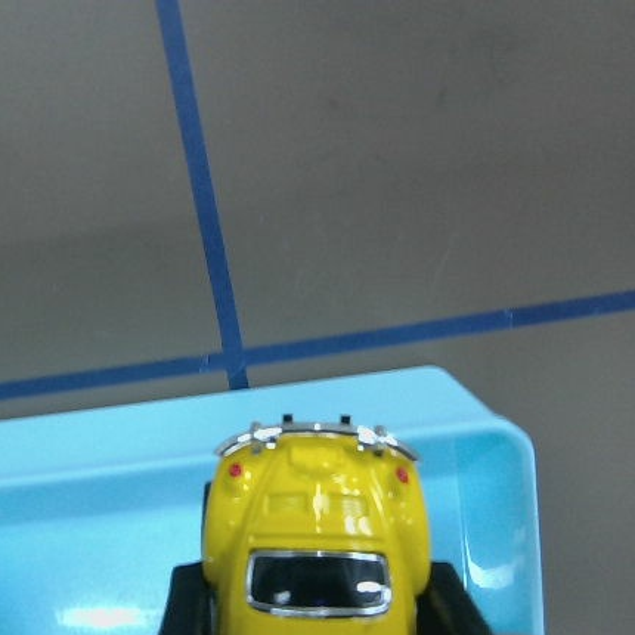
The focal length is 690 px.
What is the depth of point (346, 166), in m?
0.318
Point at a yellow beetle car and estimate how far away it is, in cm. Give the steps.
Location: (315, 527)
Edges: (204, 562), (428, 562)
Size in pixels = 428 - 204 = 224 px
Real size ≈ 4.6 cm
Distance = focal length × real size / size in pixels = 690 × 4.6 / 224 = 14.2 cm
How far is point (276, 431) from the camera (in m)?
0.150
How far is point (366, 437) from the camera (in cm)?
14.8
